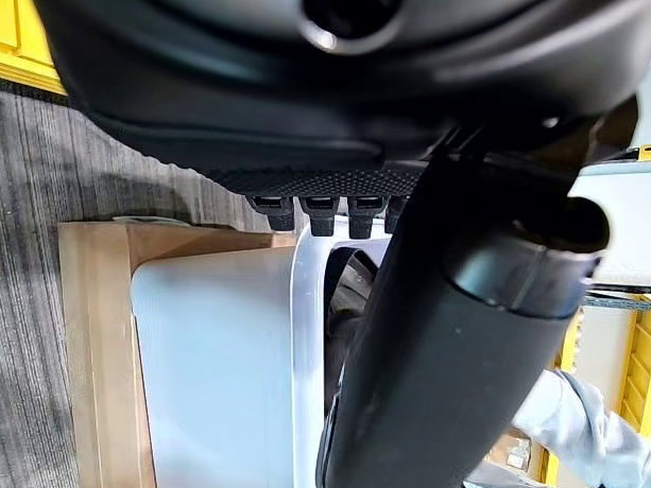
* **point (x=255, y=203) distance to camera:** 11.4 cm
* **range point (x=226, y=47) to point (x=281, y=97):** 1.0 cm
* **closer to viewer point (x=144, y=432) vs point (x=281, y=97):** Point (x=281, y=97)
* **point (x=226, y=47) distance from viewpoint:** 5.1 cm
